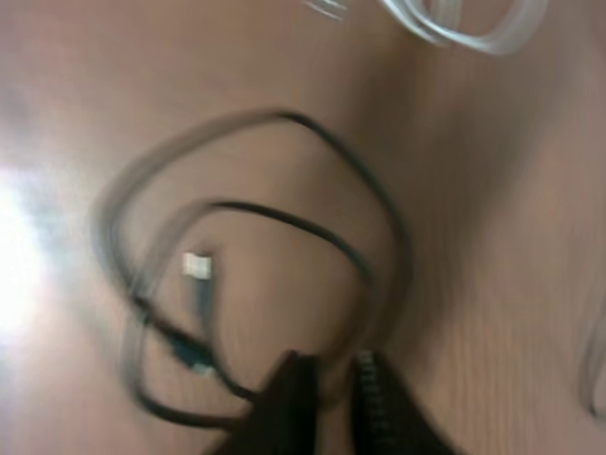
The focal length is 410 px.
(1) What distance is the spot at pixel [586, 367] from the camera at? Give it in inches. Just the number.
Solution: 14.0
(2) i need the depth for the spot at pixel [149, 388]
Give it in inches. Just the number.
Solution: 9.2
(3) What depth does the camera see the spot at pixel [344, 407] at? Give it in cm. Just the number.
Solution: 27.8
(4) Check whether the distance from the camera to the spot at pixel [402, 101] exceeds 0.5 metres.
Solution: no
